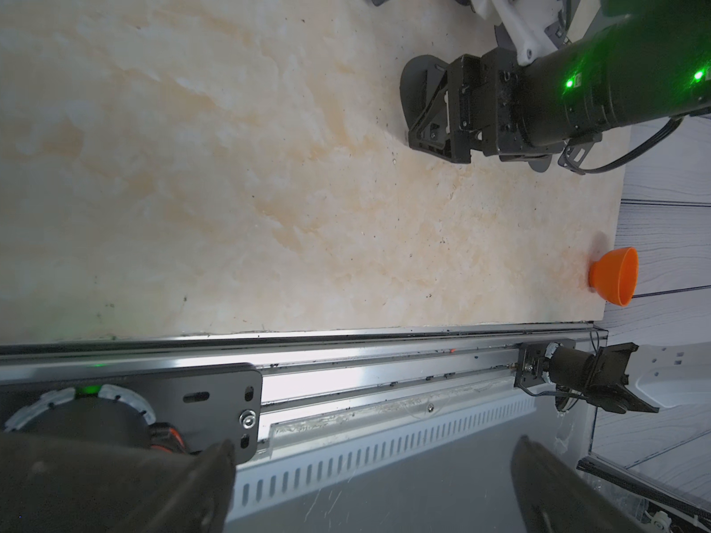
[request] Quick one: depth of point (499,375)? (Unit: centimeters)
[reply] About 43cm.
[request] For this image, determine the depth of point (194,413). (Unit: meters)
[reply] The depth is 0.21m.
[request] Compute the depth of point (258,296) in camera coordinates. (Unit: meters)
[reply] The depth is 0.24m.
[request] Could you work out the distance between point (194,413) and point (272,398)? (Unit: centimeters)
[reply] 6cm
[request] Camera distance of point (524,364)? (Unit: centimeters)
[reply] I'd estimate 45cm.
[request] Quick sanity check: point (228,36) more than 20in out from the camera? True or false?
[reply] False
